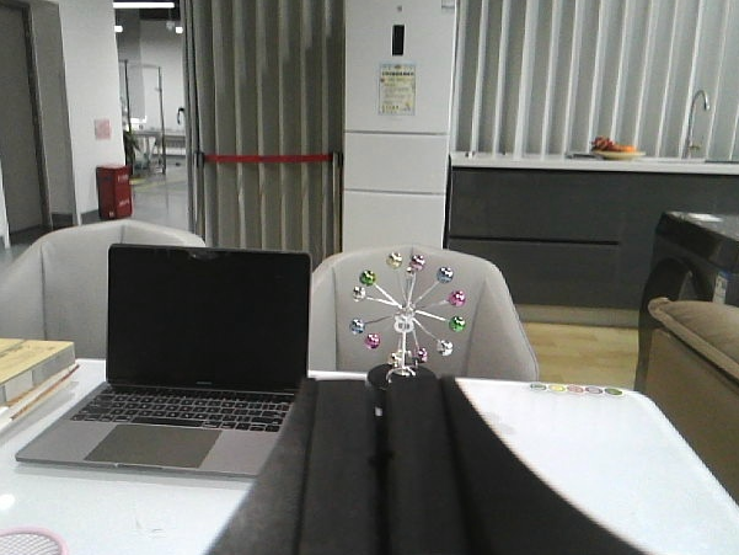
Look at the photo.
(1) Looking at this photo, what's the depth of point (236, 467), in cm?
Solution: 70.4
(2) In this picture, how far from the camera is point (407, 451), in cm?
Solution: 9.6
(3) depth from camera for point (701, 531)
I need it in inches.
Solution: 24.9
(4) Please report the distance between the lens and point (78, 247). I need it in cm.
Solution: 127.2
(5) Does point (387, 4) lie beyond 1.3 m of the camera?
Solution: Yes.
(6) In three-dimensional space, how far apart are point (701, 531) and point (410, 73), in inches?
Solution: 112.2
